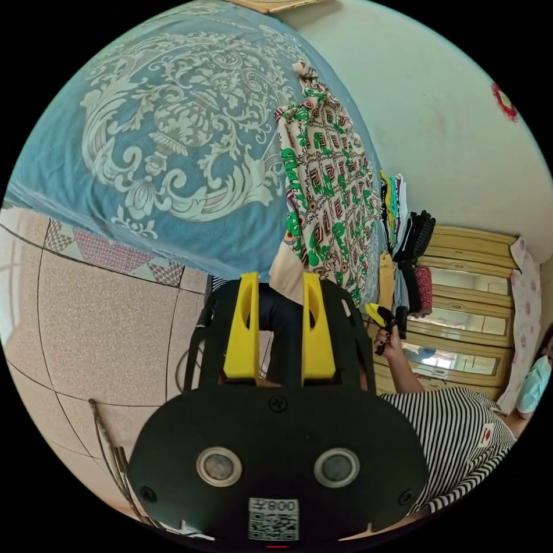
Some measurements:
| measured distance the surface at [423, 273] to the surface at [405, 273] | 18 cm |
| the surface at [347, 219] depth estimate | 46 cm |
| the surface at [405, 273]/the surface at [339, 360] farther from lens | The surface at [405, 273] |
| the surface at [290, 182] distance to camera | 25 cm |
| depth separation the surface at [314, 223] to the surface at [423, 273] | 80 cm |
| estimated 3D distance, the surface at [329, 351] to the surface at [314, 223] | 28 cm |
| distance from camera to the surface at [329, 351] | 7 cm |
